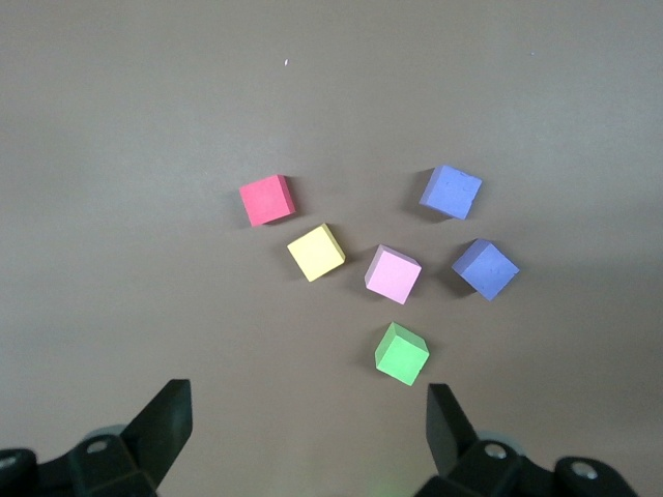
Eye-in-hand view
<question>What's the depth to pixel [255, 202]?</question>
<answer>about 57.2 cm</answer>
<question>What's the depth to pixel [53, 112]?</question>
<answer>about 62.8 cm</answer>
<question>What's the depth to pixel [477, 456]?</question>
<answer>about 10.4 cm</answer>
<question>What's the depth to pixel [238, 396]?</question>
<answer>about 68.6 cm</answer>
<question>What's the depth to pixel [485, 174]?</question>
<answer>about 61.1 cm</answer>
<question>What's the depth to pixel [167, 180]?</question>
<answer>about 63.6 cm</answer>
